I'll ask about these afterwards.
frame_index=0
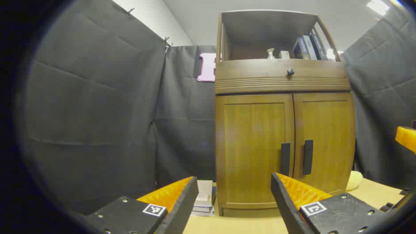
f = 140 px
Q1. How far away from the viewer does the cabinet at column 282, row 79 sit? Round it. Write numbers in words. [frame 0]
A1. forty-two centimetres

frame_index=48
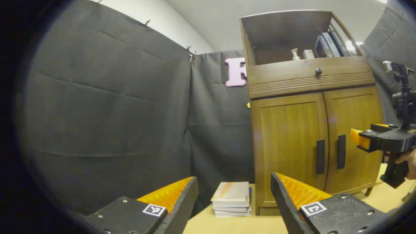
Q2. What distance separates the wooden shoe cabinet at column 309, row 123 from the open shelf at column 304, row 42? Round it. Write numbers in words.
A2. seventy centimetres

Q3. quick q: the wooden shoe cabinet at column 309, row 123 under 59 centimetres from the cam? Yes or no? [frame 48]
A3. yes

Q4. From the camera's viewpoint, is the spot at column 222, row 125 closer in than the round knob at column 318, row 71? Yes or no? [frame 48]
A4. no

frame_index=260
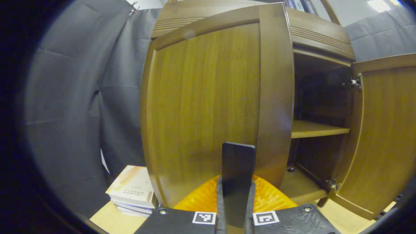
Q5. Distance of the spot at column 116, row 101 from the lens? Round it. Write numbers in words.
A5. seventy-six centimetres

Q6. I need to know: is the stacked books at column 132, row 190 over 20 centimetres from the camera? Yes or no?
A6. yes

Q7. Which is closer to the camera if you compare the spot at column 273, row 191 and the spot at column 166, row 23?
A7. the spot at column 273, row 191

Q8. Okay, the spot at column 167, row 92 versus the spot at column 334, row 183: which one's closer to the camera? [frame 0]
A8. the spot at column 334, row 183

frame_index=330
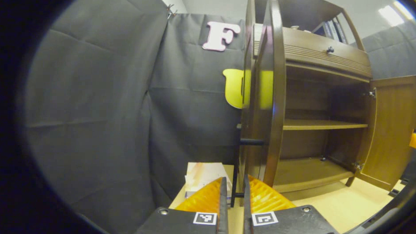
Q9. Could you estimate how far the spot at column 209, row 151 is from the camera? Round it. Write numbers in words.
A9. ninety-five centimetres

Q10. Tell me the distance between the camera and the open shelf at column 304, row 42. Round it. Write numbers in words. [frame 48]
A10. sixty-four centimetres

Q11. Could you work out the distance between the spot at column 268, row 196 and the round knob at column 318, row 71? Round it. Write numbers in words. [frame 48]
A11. fifty-five centimetres

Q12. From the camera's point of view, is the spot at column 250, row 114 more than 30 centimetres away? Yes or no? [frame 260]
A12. no

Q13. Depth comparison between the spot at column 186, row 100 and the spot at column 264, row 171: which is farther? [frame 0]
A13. the spot at column 186, row 100

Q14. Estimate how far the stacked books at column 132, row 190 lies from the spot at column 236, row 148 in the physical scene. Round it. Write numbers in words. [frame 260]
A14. fifty centimetres

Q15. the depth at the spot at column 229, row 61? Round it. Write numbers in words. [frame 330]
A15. eighty-eight centimetres

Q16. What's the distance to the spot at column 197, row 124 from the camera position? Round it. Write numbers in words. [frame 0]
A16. one hundred four centimetres

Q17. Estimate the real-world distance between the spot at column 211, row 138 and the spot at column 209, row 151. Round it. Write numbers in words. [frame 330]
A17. eleven centimetres

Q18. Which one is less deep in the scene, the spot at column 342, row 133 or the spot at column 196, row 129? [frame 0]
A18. the spot at column 342, row 133

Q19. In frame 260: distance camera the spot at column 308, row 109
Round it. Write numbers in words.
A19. fifty-two centimetres

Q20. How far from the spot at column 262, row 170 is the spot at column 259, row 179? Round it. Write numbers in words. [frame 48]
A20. four centimetres

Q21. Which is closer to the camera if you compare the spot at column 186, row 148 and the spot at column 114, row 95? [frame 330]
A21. the spot at column 114, row 95

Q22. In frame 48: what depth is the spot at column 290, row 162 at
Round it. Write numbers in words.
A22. thirty-nine centimetres

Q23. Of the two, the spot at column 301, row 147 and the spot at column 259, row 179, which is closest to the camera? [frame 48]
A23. the spot at column 301, row 147

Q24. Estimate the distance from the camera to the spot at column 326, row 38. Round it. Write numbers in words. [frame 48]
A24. forty-one centimetres

